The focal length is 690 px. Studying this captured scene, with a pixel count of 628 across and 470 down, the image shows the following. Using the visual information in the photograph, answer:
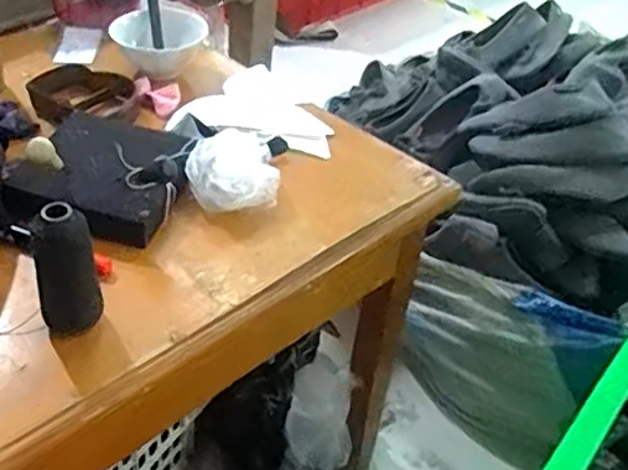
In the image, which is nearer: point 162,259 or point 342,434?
point 162,259

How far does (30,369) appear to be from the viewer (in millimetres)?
510

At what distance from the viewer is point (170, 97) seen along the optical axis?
2.674 ft

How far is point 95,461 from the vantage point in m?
0.56

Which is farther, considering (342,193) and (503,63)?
(503,63)

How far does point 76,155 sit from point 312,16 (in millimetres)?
1940

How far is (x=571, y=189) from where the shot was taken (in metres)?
1.09

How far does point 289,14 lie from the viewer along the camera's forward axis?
7.914 feet

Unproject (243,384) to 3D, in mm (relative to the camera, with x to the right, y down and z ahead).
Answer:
(-108, 227, 1048)

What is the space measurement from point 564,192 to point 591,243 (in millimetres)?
86

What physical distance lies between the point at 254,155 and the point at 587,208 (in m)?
0.61

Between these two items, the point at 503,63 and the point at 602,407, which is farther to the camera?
the point at 503,63

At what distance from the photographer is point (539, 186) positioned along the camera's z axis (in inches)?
43.29

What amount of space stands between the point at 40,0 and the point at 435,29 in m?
1.65

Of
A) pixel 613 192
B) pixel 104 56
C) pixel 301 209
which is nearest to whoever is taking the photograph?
pixel 301 209

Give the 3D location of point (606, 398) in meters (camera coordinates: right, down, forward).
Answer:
(0.242, 0.137, 0.612)

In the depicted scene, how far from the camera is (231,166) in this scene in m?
0.67

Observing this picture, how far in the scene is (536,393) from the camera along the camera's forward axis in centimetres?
110.4

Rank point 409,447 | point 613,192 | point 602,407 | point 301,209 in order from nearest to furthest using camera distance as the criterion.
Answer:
point 602,407
point 301,209
point 613,192
point 409,447

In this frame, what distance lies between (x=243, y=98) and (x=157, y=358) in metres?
0.42

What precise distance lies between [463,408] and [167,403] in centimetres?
73.4

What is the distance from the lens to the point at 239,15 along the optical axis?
1436 mm

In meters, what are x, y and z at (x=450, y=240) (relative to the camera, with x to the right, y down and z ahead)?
(0.207, 0.008, 1.097)
